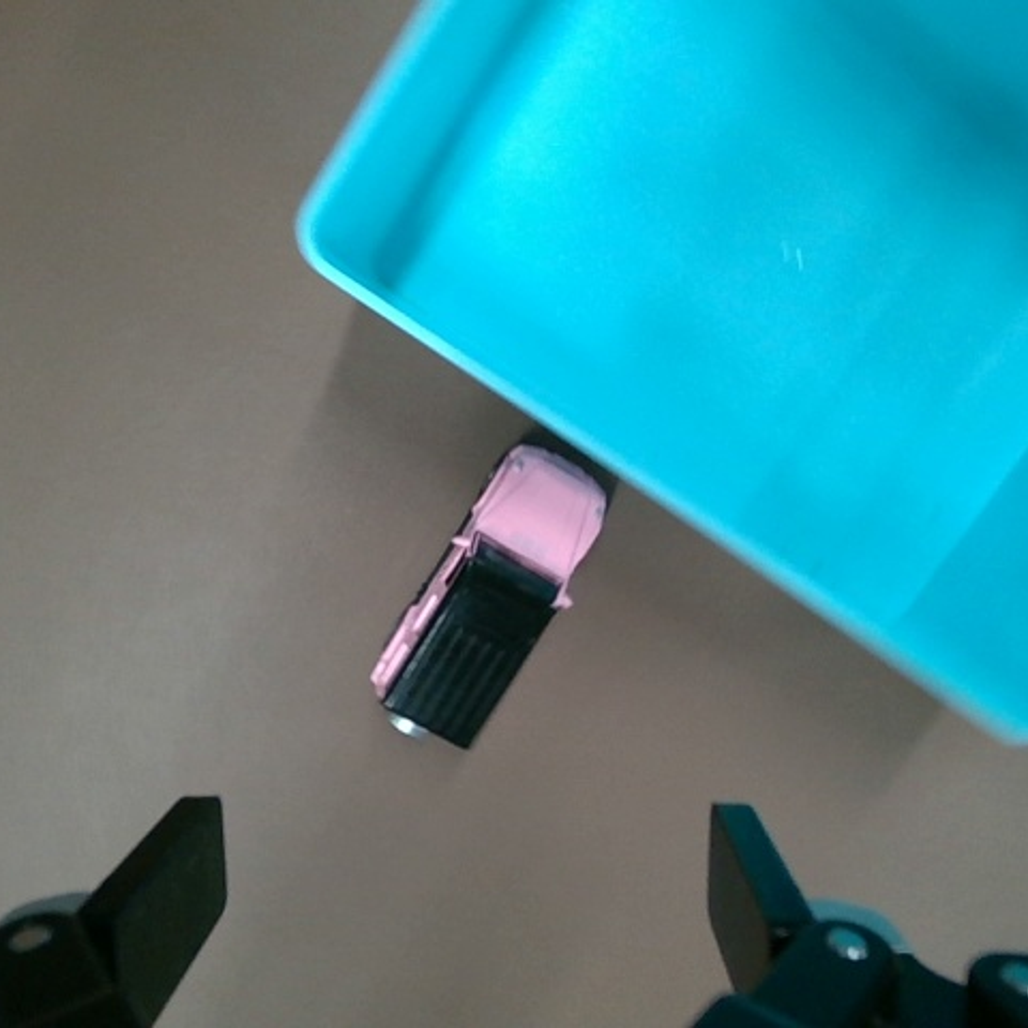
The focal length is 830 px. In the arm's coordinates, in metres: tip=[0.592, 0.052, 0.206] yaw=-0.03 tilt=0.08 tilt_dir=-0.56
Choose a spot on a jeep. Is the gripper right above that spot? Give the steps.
Jeep: at (485, 602)
Where the gripper would land: (467, 598)
Gap right in the image ≈ 0.007 m
Gap up in the image ≈ -0.002 m
Image right, in the arm's axes = (cos(yaw), sin(yaw)) = (cos(-0.03), sin(-0.03)) = (1.000, -0.030)
Image up, in the arm's axes = (-sin(yaw), cos(yaw)) = (0.030, 1.000)
Move = gap right × image right + gap up × image up = 0.007 × (1.000, -0.030) + (-0.002) × (0.030, 1.000) = (0.007, -0.002) m
New position = tip + move = (0.592, 0.052) + (0.007, -0.002) = (0.599, 0.050) m
Distance to move = √(0.007² + (-0.002)²) = 0.007 m
Lined up (within 0.02 m)? 0.007 < 0.02, so yes
